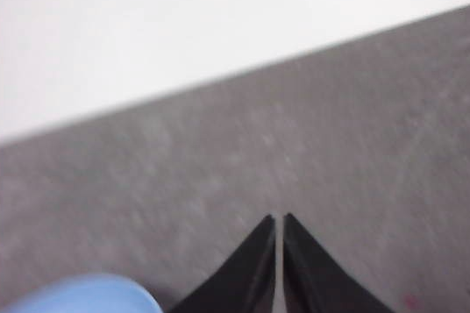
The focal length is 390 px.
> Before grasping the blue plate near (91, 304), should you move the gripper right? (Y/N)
N
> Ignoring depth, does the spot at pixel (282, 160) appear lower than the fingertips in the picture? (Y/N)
N
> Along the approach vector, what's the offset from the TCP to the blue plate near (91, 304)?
5.6 in
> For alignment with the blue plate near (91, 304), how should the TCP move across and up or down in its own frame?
left by 5.8 in, down by 6.7 in
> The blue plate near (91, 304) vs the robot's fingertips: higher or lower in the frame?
lower
